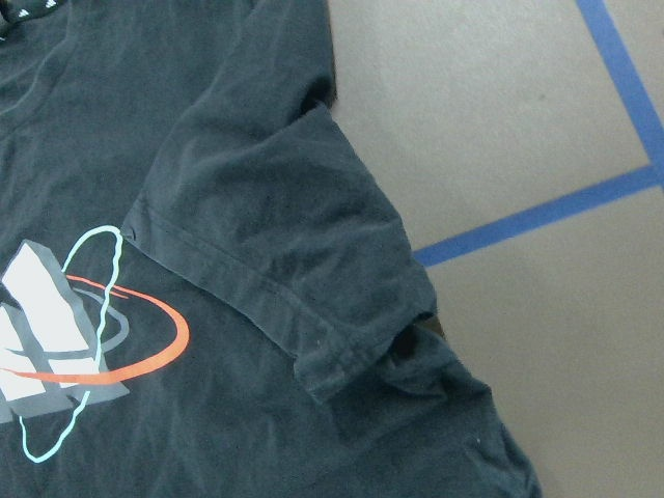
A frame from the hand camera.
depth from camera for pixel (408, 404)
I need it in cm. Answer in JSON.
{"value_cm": 22.1}
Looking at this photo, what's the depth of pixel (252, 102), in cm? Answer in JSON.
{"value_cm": 25.5}
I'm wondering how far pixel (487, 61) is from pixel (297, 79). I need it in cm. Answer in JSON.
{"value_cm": 9.4}
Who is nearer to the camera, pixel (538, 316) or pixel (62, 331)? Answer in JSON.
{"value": "pixel (538, 316)"}
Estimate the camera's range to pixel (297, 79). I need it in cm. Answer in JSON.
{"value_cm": 24.6}
